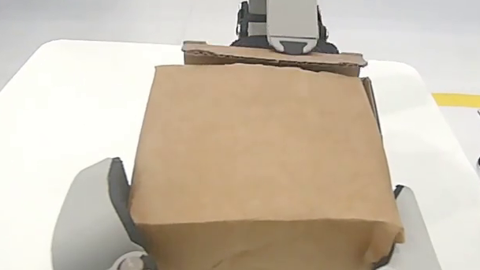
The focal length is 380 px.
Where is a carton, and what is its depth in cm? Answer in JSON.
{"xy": [263, 170], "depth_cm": 10.9}
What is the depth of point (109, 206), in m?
0.093
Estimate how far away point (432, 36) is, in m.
2.074
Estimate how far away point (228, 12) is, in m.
2.163
